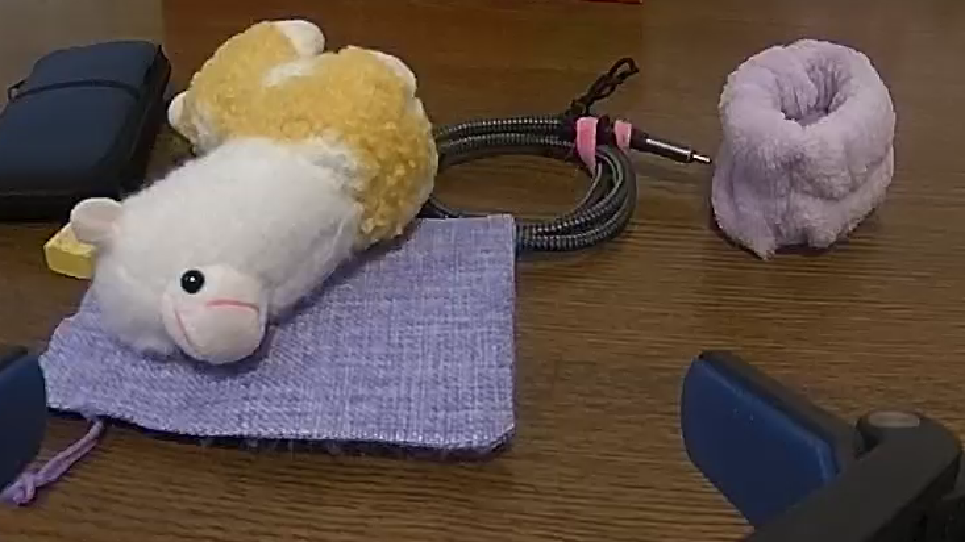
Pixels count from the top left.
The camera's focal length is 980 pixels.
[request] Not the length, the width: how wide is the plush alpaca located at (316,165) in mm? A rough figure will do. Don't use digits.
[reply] one hundred eighteen millimetres
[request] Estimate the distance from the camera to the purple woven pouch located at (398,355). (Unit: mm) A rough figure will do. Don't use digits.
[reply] two hundred seventy millimetres
